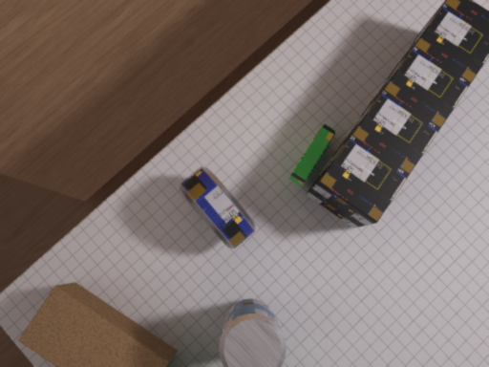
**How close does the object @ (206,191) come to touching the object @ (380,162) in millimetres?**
67

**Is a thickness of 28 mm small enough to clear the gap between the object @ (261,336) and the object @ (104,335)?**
yes

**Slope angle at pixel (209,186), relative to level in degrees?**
21

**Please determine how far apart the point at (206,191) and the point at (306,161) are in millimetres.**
110

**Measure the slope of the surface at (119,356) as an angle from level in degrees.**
0

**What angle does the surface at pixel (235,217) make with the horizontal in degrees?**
31

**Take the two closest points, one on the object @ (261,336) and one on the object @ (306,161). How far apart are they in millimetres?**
131

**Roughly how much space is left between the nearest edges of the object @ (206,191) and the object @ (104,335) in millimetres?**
118

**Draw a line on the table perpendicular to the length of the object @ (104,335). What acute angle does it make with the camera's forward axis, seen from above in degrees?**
32

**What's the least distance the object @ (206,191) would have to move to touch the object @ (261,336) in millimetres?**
53

